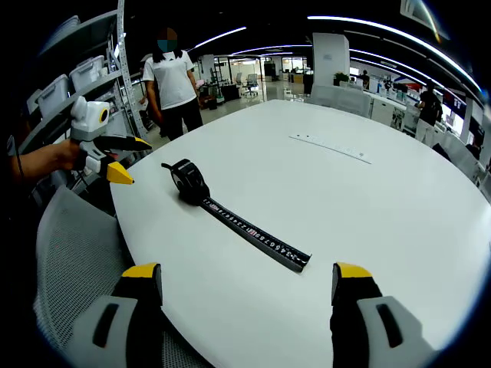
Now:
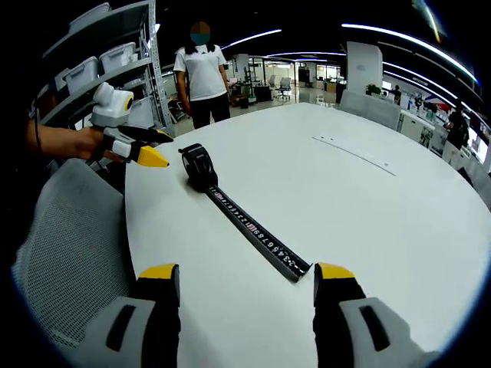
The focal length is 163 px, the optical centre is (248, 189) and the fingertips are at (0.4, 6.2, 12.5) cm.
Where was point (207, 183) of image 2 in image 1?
[200, 196]
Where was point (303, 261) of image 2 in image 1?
[303, 253]
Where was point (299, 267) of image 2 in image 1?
[301, 259]
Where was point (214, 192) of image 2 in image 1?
[209, 204]
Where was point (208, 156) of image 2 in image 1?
[198, 171]
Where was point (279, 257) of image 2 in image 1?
[282, 253]
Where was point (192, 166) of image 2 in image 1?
[184, 182]
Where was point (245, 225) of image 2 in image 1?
[245, 230]
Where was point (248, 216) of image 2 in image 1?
[246, 222]
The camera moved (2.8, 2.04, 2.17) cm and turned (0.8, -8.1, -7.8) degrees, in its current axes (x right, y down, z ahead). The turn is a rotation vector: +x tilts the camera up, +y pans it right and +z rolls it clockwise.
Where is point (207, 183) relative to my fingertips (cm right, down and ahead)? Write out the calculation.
Same point in image 1: (200, 196)
Lens distortion: small
Corrected for the turn = (200, 196) rotated by (-0.8, 8.1, 7.8) degrees = (223, 193)
Disparity in x = 223 - 207 = 16 px
Pixels from centre = 223 - 248 = -25 px
Depth = (focal length × move right - pixels from centre × move ahead) / disparity = (163 × 2.8 - (-25) × 2.17) / 16 = (456.4 - (-54.25)) / 16 = 510.65 / 16 = 31.9 cm
Right of the camera ≈ -8.3 cm
Down from the camera ≈ -1.1 cm
From the fingertips = (right, down, depth) - fingertips = (-8.3, -1.1, 31.9) - (0.4, 6.2, 12.5) = (-8.7, -7.3, 19.4) cm
Would closing now pinch that exact spot? no
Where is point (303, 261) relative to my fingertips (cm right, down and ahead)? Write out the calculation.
Same point in image 1: (303, 253)
Lens distortion: significant, but it mostly cancels in the depth
Corrected for the turn = (303, 253) rotated by (-0.8, 8.1, 7.8) degrees = (320, 268)
Disparity in x = 320 - 303 = 17 px
Pixels from centre = 320 - 248 = 72 px
Depth = (focal length × move right - pixels from centre × move ahead) / disparity = (163 × 2.8 - 72 × 2.17) / 17 = (456.4 - 156.24) / 17 = 300.16 / 17 = 17.7 cm
Right of the camera ≈ 6.6 cm
Down from the camera ≈ 8.8 cm
From the fingertips = (right, down, depth) - fingertips = (6.6, 8.8, 17.7) - (0.4, 6.2, 12.5) = (6.2, 2.6, 5.2) cm
Would closing now pinch that exact spot? no
